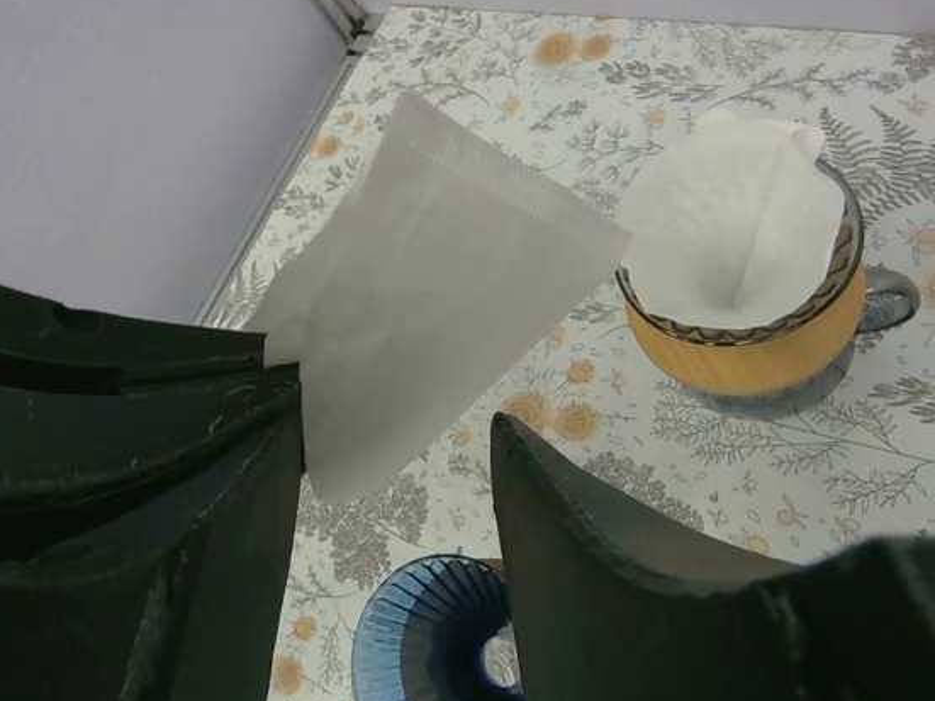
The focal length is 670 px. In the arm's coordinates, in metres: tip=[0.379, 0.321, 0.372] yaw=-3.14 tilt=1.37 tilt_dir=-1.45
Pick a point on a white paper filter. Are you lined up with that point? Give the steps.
White paper filter: at (733, 214)
Where the gripper would land if lowered straight down: (667, 594)
Gap right in the image ≈ 0.089 m
Gap up in the image ≈ 0.171 m
Image right, in the arm's axes = (cos(yaw), sin(yaw)) = (cos(-3.14), sin(-3.14)) = (-1.000, -0.002)
Image up, in the arm's axes = (-sin(yaw), cos(yaw)) = (0.002, -1.000)
Move = gap right × image right + gap up × image up = 0.089 × (-1.000, -0.002) + 0.171 × (0.002, -1.000) = (-0.089, -0.171) m
Target = tip + move = (0.379, 0.321) + (-0.089, -0.171) = (0.290, 0.150) m
Distance to move = √((-0.089)² + (-0.171)²) = 0.193 m
Lined up (within 0.02 m)? 0.193 ≥ 0.02, so no
